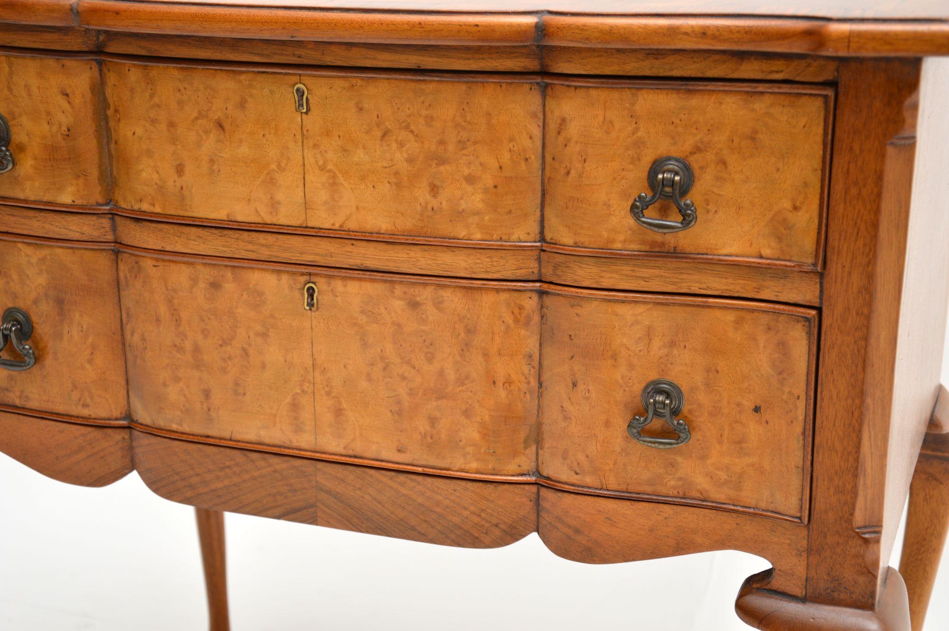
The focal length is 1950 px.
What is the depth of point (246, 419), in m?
1.595
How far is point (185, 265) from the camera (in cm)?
156.9
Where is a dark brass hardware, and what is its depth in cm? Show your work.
Pixel: (666, 188)
Endpoints: (656, 231), (676, 157)
Size in pixels = √((676 − 656)² + (231 − 157)²) = 77 px
Real size ≈ 5.6 cm
Depth = focal length × real size ÷ size in pixels = 1950 × 5.6 ÷ 77 = 141.8 cm
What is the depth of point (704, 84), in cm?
140.2
